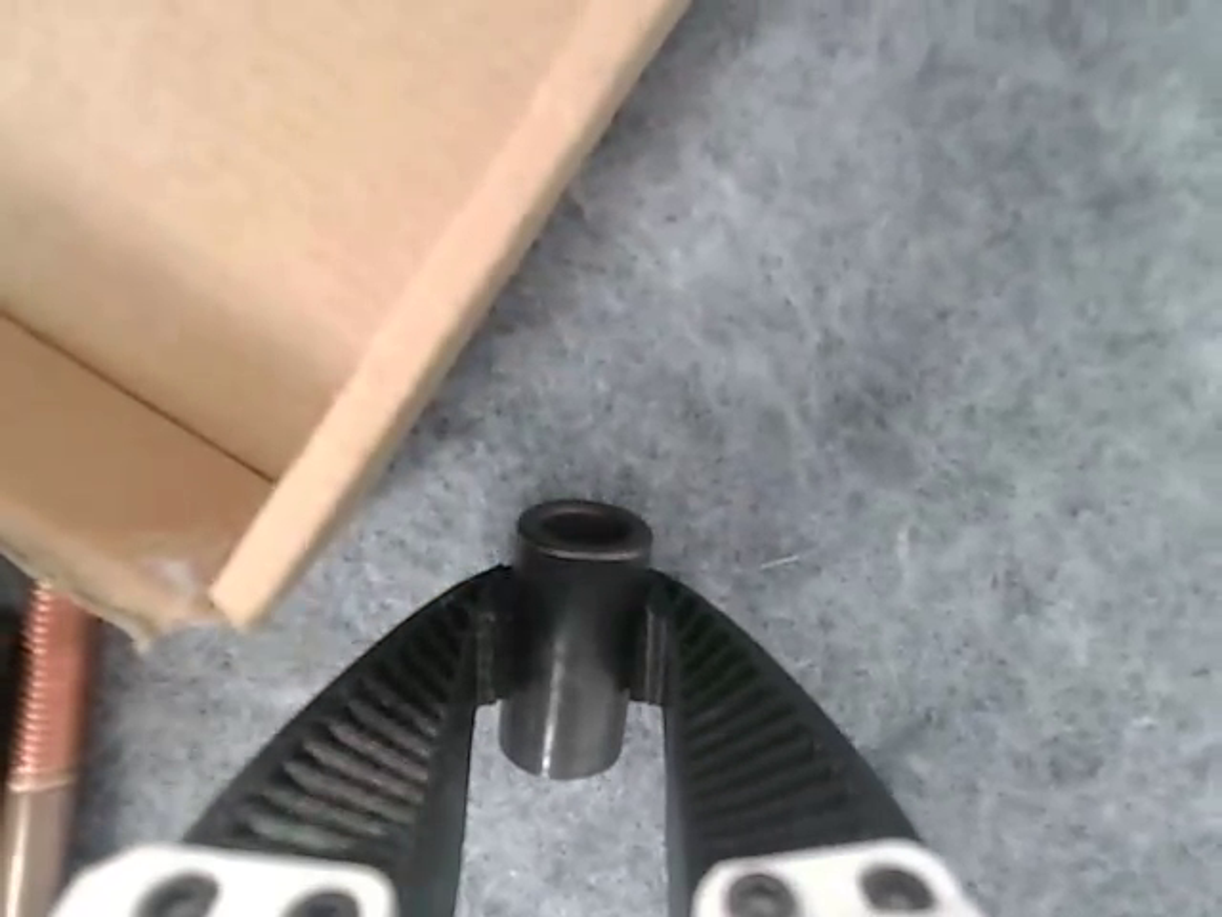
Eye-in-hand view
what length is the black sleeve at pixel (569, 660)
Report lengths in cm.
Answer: 3.7 centimetres
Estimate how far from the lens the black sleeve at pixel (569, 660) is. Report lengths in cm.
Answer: 11.1 centimetres
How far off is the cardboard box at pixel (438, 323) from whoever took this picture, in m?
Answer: 0.084 metres
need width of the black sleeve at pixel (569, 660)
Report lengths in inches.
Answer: 0.8 inches
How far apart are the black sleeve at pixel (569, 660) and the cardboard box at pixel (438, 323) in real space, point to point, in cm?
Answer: 4.9 centimetres
